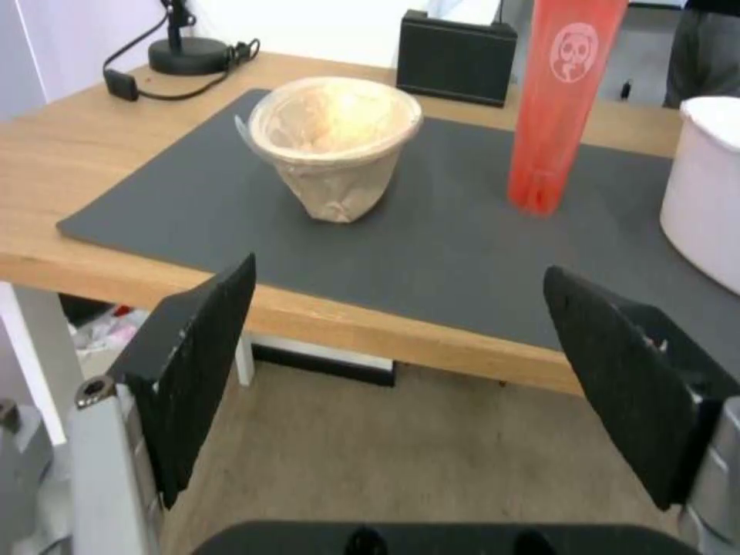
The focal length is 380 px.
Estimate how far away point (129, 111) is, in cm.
52.1
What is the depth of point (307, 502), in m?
1.011
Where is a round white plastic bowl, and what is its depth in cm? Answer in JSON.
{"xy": [700, 214], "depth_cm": 33.1}
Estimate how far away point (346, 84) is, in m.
0.426
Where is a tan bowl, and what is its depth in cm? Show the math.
Location: (332, 133)
Edges: (295, 81), (387, 184)
Size in pixels = √((387 − 295)² + (184 − 81)²) = 138 px
True size ≈ 13.9 cm
Depth = focal length × true size ÷ size in pixels = 380 × 13.9 ÷ 138 = 38.3 cm
